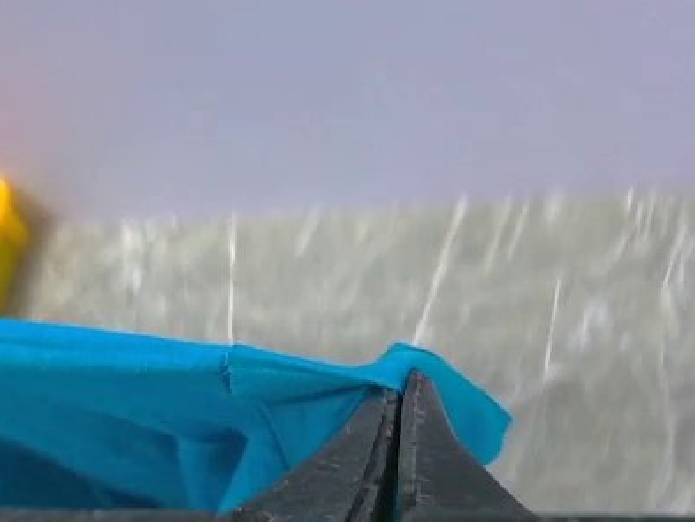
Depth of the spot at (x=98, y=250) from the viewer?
Measured from the camera, the spot at (x=98, y=250) is 0.766 m away.
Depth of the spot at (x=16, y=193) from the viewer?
Measured from the camera, the spot at (x=16, y=193) is 0.782 m away.
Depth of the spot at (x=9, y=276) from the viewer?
Measured from the camera, the spot at (x=9, y=276) is 0.757 m away.
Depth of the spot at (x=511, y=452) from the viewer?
Measured from the camera, the spot at (x=511, y=452) is 0.534 m away.
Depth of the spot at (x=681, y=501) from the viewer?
Measured from the camera, the spot at (x=681, y=501) is 0.481 m away.
